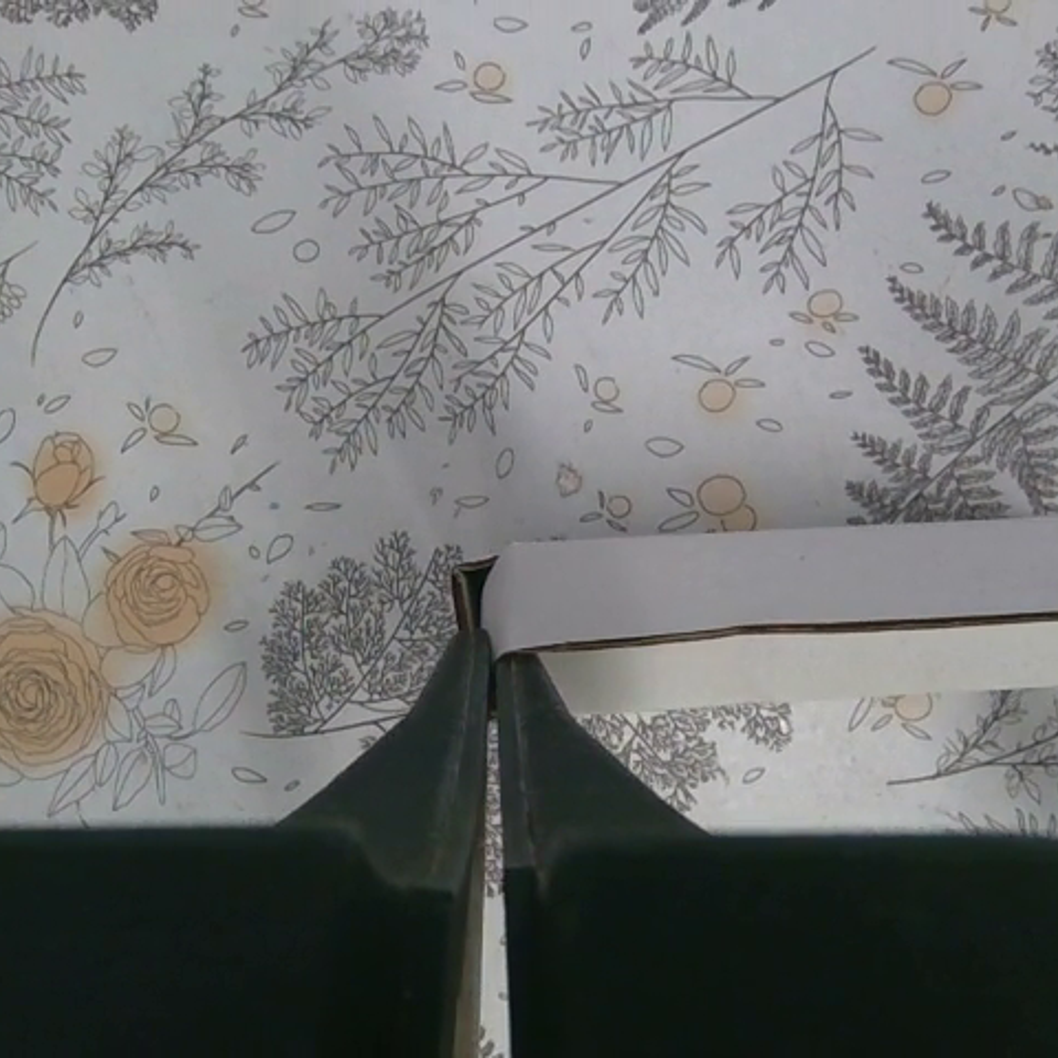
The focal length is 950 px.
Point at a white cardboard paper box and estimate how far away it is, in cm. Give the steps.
Pixel: (675, 622)
Endpoints: (898, 526), (906, 693)
Apparent size = sqrt((906 - 898)^2 + (693 - 526)^2) = 167 px
Real size: about 2.6 cm
Distance = focal length * real size / apparent size = 950 * 2.6 / 167 = 14.8 cm
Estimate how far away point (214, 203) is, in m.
0.238
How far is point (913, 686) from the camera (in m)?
0.149
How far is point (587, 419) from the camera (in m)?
0.231
